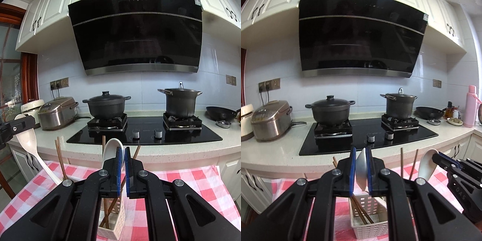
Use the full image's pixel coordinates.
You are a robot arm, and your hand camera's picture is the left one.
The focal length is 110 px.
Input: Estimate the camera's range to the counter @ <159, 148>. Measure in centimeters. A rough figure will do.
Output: 43 centimeters
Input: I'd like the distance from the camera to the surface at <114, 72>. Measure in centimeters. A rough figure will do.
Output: 82 centimeters
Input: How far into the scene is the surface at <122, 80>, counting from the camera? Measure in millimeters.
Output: 918 millimeters
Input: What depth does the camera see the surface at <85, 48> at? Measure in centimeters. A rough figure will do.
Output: 69 centimeters
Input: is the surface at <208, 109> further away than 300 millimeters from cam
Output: yep
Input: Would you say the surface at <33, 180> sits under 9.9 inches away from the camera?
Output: nope
